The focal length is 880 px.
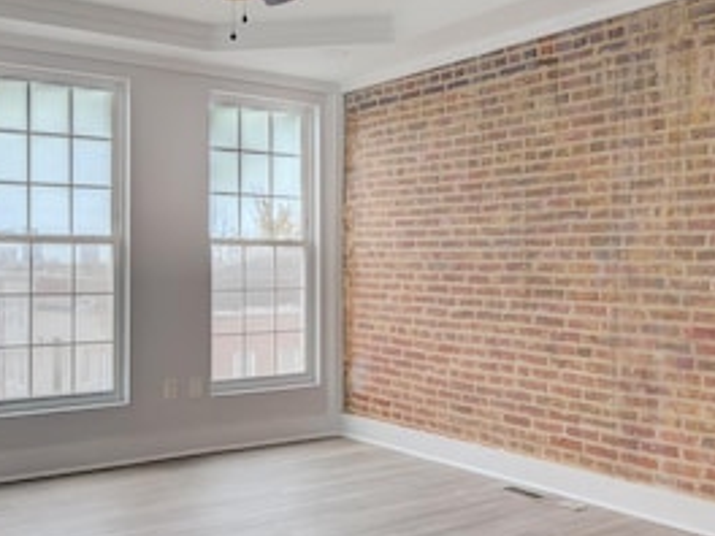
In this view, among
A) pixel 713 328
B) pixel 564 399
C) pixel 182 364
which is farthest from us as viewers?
pixel 182 364

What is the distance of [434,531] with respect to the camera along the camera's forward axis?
3.99 meters

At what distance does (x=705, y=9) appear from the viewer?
3.90 metres

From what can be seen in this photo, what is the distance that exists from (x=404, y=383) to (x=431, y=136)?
1.60 meters

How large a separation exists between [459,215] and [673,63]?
1.61 meters

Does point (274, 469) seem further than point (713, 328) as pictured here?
Yes

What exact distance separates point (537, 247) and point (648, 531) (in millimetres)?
1552

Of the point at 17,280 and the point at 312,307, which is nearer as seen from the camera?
the point at 17,280

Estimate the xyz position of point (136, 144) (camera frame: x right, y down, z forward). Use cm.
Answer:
(-136, -76, 539)

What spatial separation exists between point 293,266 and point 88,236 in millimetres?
1504

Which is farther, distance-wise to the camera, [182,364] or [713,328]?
[182,364]

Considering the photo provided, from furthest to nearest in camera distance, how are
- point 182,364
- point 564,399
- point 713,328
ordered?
point 182,364, point 564,399, point 713,328

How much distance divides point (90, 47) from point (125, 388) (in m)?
2.05

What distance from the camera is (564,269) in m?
4.61

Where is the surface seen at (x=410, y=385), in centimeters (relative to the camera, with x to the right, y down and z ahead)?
(34, 76, 569)

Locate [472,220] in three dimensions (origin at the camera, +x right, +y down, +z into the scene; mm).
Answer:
(674, -278, 5172)

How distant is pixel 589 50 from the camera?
14.6 feet

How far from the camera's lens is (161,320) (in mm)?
5512

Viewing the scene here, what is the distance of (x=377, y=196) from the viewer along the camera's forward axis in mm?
5927

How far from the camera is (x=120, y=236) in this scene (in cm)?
537

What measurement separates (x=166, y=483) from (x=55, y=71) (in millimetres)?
2457

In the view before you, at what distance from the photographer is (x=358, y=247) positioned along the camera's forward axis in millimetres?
6137

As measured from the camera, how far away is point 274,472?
511cm
